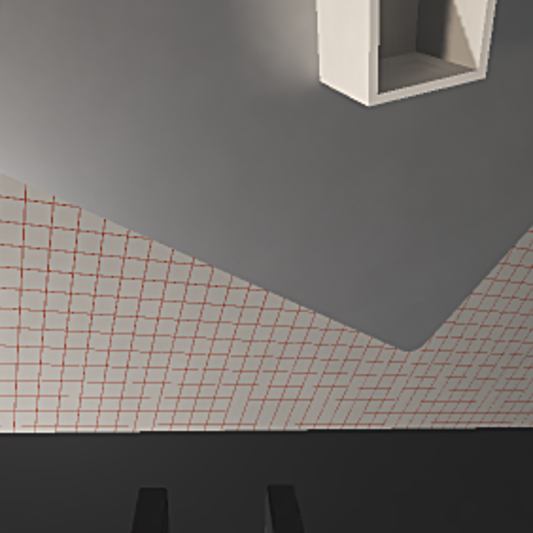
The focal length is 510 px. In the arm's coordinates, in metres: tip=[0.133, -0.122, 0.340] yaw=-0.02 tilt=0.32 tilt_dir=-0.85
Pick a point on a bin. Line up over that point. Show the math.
Bin: pixel (414, 23)
Spot straight below the gripper: (134, 198)
Error right in the image ≈ 0.191 m
Error up in the image ≈ 0.103 m
Image right, in the arm's axes = (cos(yaw), sin(yaw)) = (cos(-0.02), sin(-0.02)) = (1.000, -0.020)
Image up, in the arm's axes = (-sin(yaw), cos(yaw)) = (0.020, 1.000)
Move = error right × image right + error up × image up = 0.191 × (1.000, -0.020) + 0.103 × (0.020, 1.000) = (0.193, 0.099) m
Target = tip + move = (0.133, -0.122) + (0.193, 0.099) = (0.326, -0.023) m
Distance to move = √(0.193² + 0.099²) = 0.217 m
Lined up before moving (within 0.02 m)? 0.217 ≥ 0.02, so no
